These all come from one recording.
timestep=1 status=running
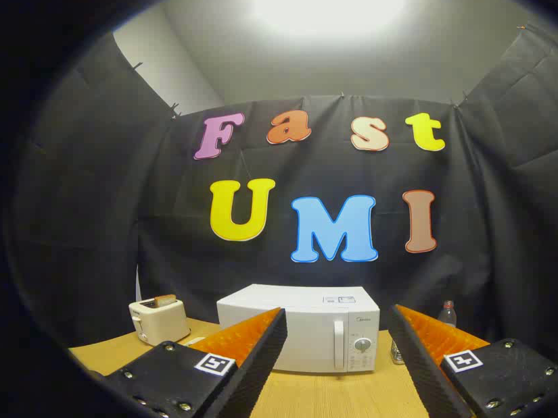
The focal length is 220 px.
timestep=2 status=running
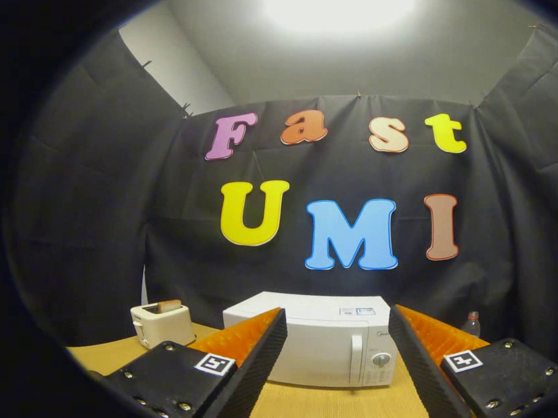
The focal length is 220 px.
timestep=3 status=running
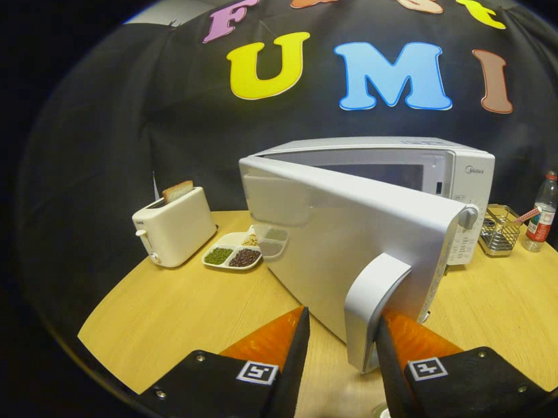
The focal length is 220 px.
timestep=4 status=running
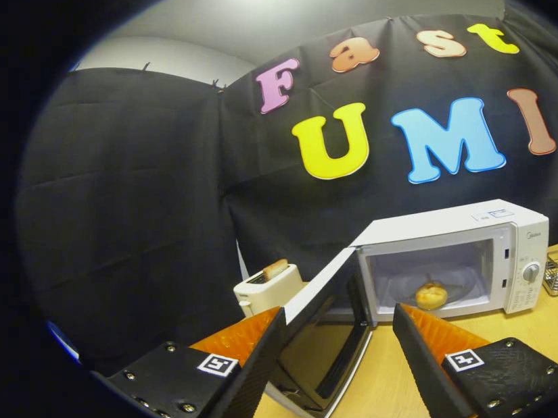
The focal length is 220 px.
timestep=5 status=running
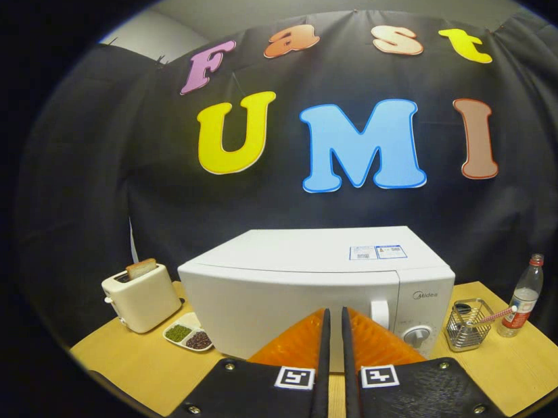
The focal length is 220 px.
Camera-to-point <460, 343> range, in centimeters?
22.2 centimetres
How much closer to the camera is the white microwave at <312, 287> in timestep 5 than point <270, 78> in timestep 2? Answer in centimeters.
184.2 centimetres
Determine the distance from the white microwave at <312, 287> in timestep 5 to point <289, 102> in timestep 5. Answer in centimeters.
63.3 centimetres
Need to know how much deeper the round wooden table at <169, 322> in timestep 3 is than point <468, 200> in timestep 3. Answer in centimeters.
9.7 centimetres
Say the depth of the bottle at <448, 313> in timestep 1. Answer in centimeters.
38.9 centimetres
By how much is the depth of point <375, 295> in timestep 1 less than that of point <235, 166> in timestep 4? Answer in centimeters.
31.2 centimetres
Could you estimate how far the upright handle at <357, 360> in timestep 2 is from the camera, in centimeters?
33.0 centimetres
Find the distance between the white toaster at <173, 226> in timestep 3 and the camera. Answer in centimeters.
49.8 centimetres
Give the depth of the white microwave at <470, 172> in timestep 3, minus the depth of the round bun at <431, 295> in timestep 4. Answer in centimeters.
-11.9 centimetres
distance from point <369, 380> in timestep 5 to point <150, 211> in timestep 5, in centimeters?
98.3 centimetres
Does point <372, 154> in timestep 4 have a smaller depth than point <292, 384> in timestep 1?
No
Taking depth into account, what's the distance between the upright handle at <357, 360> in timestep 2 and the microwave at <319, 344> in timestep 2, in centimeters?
9.0 centimetres
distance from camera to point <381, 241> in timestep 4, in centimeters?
37.4 centimetres
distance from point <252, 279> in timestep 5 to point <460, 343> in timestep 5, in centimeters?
39.0 centimetres
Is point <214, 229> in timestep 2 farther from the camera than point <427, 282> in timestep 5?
Yes
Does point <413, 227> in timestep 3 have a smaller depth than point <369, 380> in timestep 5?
No
